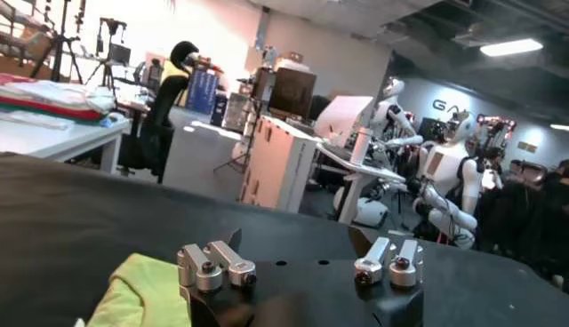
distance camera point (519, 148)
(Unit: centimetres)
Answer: ~657.3 cm
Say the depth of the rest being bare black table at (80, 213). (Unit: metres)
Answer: ~0.406 m
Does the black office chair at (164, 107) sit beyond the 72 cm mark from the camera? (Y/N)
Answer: Y
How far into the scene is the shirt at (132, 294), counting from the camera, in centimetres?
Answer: ~26.8 cm
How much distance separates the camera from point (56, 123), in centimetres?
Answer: ~73.4 cm
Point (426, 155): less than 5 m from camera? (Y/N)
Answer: Y
